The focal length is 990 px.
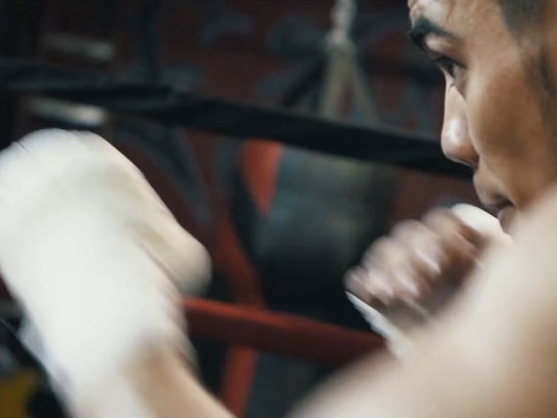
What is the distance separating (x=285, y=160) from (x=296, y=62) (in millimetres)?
1278

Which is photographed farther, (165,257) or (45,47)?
(45,47)

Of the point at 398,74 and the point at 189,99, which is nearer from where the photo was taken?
the point at 189,99

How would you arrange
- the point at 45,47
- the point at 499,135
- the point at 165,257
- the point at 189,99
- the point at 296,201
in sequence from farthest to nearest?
1. the point at 45,47
2. the point at 296,201
3. the point at 189,99
4. the point at 165,257
5. the point at 499,135

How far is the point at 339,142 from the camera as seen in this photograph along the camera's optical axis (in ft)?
5.41

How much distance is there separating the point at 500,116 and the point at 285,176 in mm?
1863

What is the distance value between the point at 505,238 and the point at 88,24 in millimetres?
2826

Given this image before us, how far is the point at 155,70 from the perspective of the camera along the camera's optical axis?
3.59 metres

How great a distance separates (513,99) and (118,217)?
288 mm

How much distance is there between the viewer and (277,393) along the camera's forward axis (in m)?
2.24

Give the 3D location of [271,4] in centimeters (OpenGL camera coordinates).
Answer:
(-3, 76, -367)

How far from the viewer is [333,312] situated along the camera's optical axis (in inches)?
92.3

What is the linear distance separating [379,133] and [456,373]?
1.18 meters

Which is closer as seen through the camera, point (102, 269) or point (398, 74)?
point (102, 269)

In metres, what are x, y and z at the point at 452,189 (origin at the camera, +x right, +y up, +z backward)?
(0.65, 0.07, -3.68)

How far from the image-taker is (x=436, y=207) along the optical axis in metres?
3.69

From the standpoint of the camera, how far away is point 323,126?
5.40 ft

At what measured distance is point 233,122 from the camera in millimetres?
1669

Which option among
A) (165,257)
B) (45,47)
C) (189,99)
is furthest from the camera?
(45,47)

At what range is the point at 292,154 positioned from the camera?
2.48 meters

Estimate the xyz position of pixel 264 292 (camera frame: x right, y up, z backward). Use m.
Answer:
(-0.03, -0.21, -2.45)

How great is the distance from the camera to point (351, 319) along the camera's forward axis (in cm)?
236

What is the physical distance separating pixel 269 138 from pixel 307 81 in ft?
6.65
